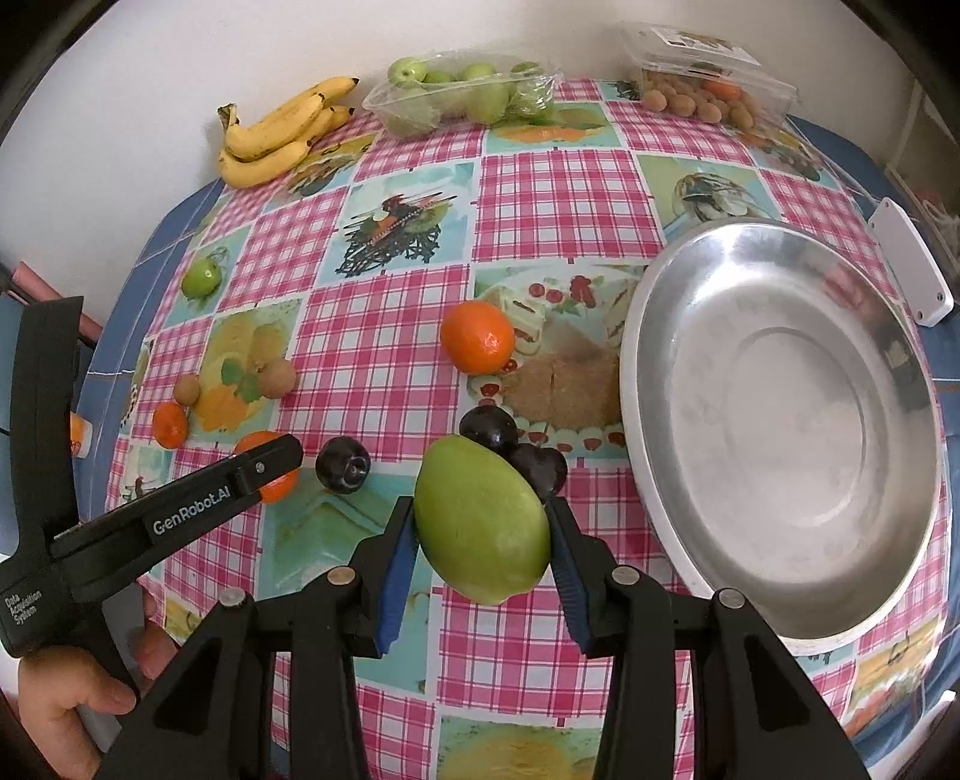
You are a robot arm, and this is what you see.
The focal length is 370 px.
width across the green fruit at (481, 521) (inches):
1.4
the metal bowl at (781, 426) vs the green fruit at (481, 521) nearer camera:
green fruit
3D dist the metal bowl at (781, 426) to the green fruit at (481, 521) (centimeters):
16.9
